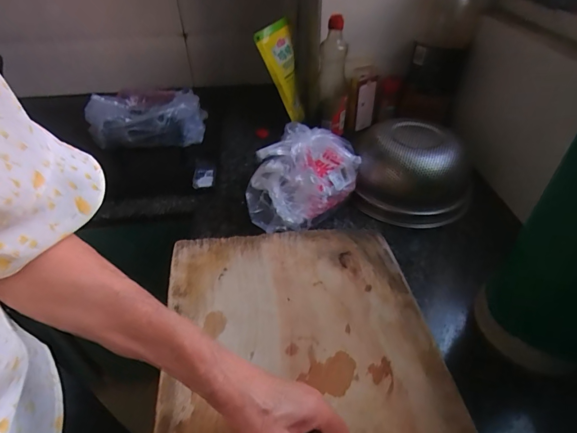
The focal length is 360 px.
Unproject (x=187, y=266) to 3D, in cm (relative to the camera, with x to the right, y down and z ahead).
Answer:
(-13.4, 6.6, 47.0)

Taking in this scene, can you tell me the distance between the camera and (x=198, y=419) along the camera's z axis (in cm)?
33.5

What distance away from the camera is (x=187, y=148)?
740 millimetres

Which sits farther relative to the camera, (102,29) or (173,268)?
(102,29)

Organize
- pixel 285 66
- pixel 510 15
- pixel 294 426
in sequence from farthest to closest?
pixel 285 66, pixel 510 15, pixel 294 426

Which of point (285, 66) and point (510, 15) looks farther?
point (285, 66)

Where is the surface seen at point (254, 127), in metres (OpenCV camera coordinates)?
(-0.075, -0.200, 0.801)

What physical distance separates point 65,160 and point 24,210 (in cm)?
5.1

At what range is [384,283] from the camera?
0.45 m

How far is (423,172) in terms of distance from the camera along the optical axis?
55.7 centimetres

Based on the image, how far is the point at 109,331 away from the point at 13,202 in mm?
116

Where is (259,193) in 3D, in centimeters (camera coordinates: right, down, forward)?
(-4.3, -3.4, 54.0)

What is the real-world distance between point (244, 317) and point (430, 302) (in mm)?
251

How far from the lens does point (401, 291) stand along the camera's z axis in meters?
0.45

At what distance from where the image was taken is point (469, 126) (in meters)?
0.76

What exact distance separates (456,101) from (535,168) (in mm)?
244

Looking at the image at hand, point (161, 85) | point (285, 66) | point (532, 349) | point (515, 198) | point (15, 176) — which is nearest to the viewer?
point (15, 176)

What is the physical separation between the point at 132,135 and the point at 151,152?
0.05m

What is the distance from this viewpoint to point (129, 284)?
29.3cm

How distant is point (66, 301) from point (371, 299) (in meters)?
0.32

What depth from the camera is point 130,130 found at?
0.72 m

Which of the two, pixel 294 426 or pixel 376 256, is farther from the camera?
pixel 376 256

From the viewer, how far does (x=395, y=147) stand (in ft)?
1.89
